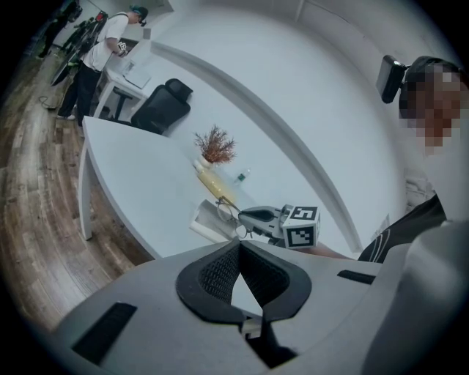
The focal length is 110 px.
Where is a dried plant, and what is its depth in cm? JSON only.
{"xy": [217, 150], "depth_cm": 54.8}
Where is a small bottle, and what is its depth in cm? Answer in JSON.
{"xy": [245, 175], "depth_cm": 108.1}
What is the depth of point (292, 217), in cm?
20.6
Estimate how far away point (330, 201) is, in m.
1.080
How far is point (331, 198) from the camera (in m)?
1.073
